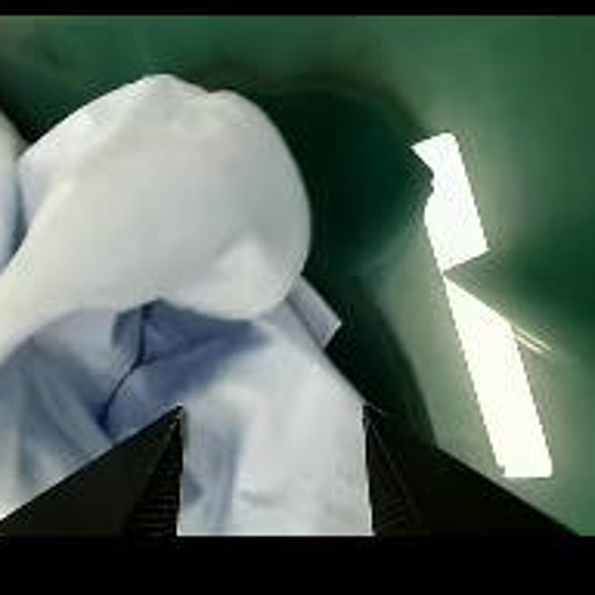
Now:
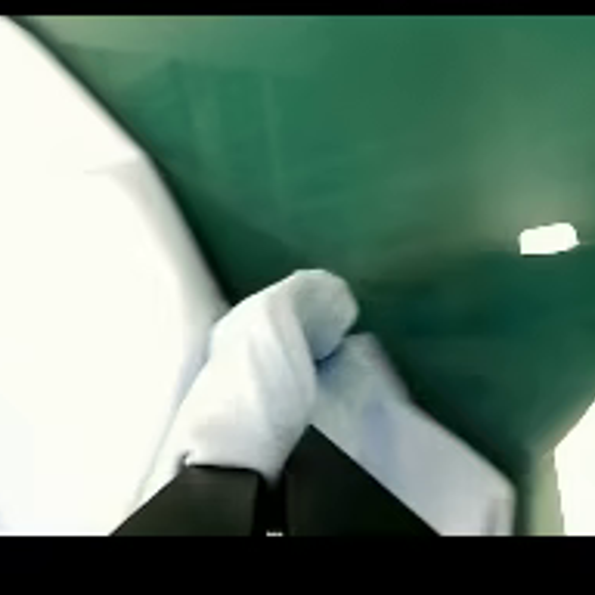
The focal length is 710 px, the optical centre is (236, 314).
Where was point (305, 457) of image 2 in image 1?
on the gripper
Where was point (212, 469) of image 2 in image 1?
on the gripper
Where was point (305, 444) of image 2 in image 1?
on the gripper
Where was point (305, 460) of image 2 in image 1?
on the gripper
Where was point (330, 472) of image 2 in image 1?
on the gripper
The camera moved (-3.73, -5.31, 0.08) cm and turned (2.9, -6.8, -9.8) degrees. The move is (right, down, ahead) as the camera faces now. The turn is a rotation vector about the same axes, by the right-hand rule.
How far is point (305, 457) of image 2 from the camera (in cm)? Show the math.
Match in image 1: it moves with the camera, so can't triangulate
Depth: about 13.4 cm
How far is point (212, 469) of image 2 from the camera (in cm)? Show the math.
Match in image 1: it moves with the camera, so can't triangulate
Depth: about 12.6 cm
